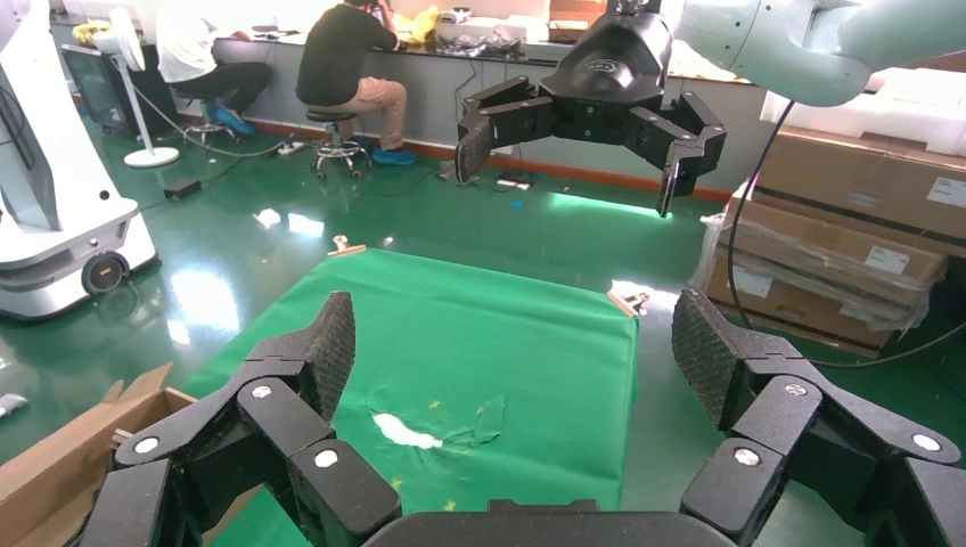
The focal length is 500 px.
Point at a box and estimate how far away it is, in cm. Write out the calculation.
Position in the image: (879, 187)
Endpoints: (858, 230), (883, 139)
Apparent size = sqrt((883 - 858)^2 + (230 - 139)^2) = 94 px
Real size ≈ 29.2 cm
Depth = focal length * real size / apparent size = 500 * 29.2 / 94 = 155.3 cm
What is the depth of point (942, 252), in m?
1.53
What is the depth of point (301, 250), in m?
2.44
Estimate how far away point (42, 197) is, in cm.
189.2
